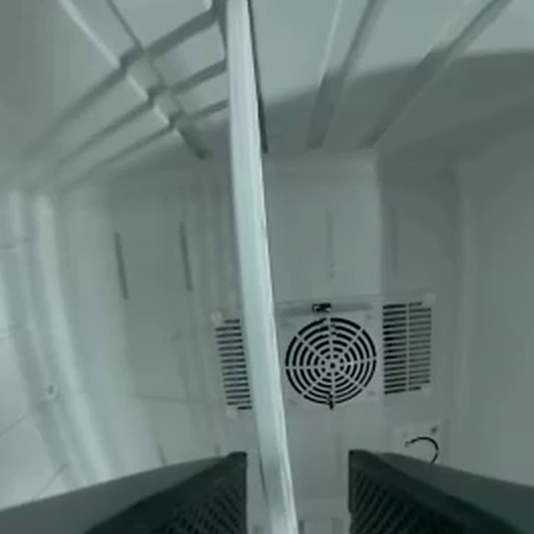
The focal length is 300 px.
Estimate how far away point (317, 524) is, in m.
0.273
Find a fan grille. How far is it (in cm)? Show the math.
Location: (331, 357)
Edges: (298, 392), (363, 327)
Apparent span = √((363 − 298)² + (392 − 327)²) = 92 px
Physical span ≈ 8.2 cm
Distance = focal length × physical span / apparent span = 300 × 8.2 / 92 = 26.7 cm
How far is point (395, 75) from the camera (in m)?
0.114
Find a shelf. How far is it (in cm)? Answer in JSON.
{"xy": [248, 289], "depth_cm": 7.7}
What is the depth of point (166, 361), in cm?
26.1
